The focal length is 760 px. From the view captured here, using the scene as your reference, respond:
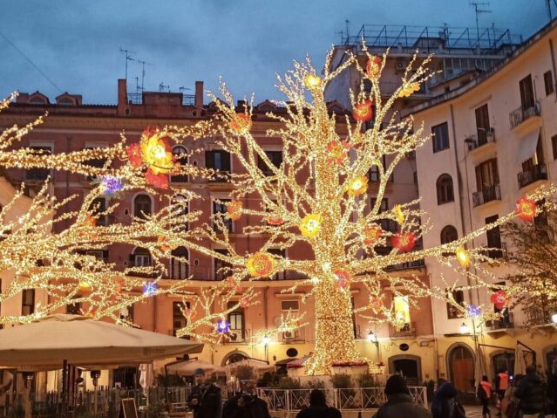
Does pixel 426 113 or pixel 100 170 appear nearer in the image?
pixel 100 170

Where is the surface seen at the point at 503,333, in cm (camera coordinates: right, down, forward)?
(950, 527, 3233)

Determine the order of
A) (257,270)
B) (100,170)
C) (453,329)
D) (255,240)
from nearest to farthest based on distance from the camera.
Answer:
(100,170) < (257,270) < (453,329) < (255,240)

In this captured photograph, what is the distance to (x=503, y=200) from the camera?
32.5 metres

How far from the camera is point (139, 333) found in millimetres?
12754

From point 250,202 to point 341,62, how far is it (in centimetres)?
1059

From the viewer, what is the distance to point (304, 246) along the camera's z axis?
42.0m

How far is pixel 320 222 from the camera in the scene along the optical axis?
19.9 metres

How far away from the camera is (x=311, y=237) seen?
20.0 m

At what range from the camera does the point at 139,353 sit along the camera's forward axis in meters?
12.4

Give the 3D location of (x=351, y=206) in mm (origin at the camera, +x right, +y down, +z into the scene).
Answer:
(1973, -71, 20544)

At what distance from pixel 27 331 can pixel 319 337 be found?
980cm

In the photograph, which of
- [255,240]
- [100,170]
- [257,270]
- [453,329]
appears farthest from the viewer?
[255,240]

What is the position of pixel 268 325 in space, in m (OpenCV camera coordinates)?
(-0.50, 6.10, 39.72)

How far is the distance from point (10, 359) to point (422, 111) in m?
29.1

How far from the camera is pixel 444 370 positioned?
35197mm

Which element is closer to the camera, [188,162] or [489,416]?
[489,416]

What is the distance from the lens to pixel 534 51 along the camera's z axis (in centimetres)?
3044

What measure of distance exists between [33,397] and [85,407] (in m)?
1.44

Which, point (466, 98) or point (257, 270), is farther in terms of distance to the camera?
point (466, 98)

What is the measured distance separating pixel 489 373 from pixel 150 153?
80.5ft

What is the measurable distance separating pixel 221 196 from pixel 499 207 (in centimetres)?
1510

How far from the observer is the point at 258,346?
128 ft
